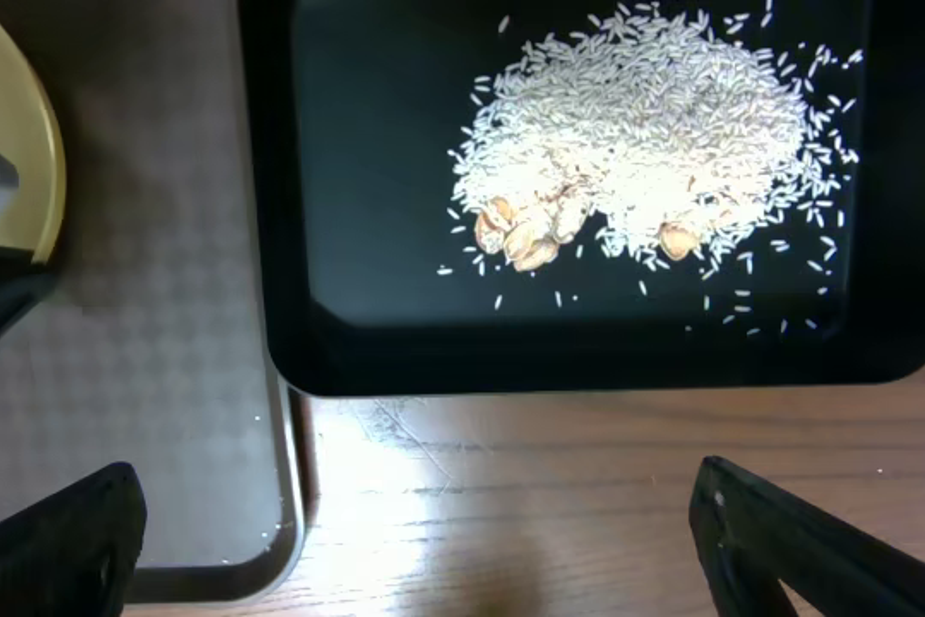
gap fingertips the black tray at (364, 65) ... 21.2 cm.
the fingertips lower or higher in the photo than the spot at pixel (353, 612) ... Higher.
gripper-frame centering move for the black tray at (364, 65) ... Left by 2.0 cm, up by 6.6 cm.
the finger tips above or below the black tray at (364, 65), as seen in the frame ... Below.
